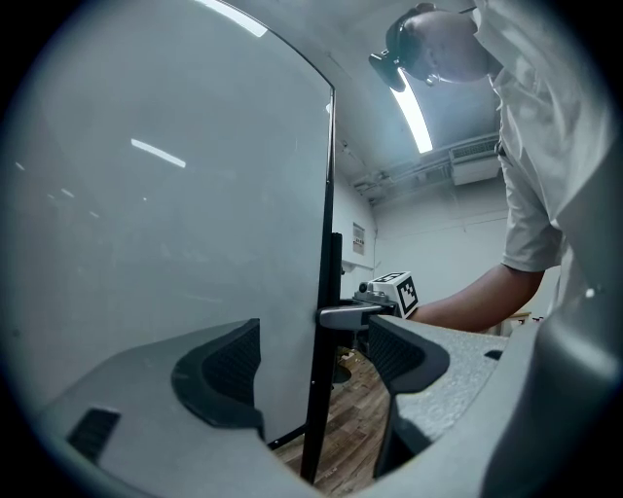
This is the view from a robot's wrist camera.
The z-distance from the camera to pixel (389, 204) is 3.27m.
Pixel (383, 196) is at a depth of 3.33m.
Going straight from pixel (383, 196) to pixel (435, 299) covers 2.54m.
Pixel (365, 169) is at a depth of 2.48m.
The range from the camera to pixel (440, 285) is 2.16m.
Measured from the camera, pixel (435, 299) is 2.15m away.
Along the camera's viewing axis, pixel (402, 227) is 2.95m out.
The distance from the camera to pixel (338, 147) is 2.04m.
